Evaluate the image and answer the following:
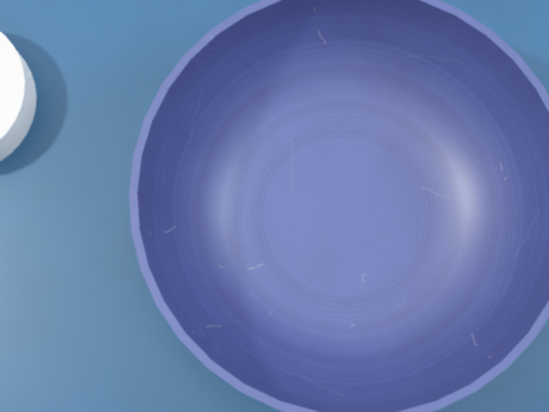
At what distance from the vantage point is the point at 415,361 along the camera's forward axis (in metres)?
0.336

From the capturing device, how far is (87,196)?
14.51 inches

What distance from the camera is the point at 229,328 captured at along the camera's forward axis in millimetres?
337

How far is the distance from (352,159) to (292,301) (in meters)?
0.065

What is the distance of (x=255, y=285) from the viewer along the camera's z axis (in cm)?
35.5

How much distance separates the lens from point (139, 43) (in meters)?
0.381

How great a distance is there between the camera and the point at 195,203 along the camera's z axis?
0.351 meters

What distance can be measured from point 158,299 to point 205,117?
8.1 centimetres

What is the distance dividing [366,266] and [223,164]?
0.236 feet

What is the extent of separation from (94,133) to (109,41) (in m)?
0.041

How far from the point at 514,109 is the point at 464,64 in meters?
0.026

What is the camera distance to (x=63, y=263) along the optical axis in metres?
0.363

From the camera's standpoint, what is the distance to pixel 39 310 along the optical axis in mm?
359

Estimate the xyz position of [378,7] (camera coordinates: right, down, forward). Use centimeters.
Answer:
(4.0, -7.7, 34.2)

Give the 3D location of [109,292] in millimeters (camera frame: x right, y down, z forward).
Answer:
(-68, 35, 361)

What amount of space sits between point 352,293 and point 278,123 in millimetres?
77

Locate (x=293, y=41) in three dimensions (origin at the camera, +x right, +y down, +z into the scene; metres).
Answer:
(0.008, -0.066, 0.353)

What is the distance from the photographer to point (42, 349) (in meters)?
0.356
